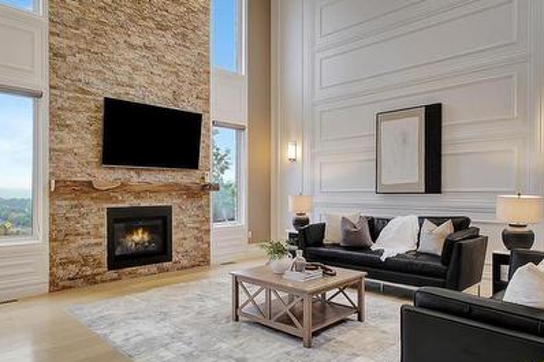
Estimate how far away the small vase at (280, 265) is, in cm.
324.2
